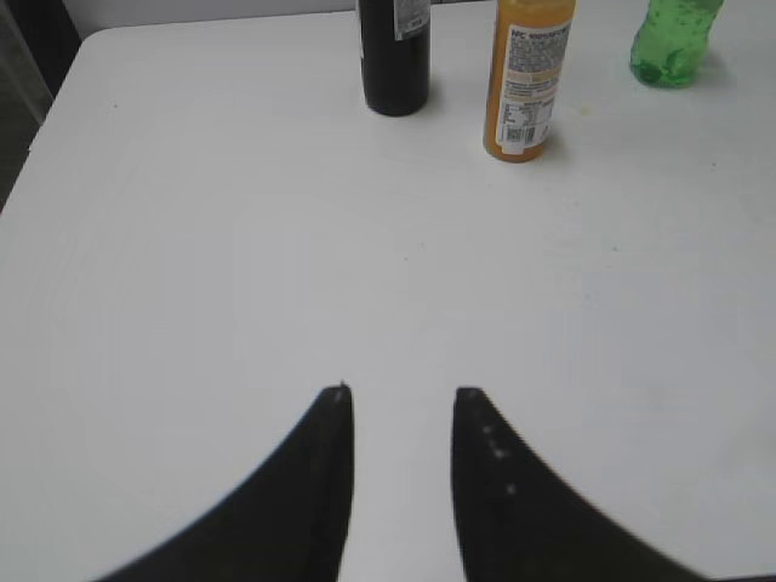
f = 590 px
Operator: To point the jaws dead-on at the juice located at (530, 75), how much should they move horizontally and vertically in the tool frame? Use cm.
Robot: right 9.5cm, up 5.0cm
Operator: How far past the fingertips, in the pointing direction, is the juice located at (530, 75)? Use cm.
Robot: about 34.0cm
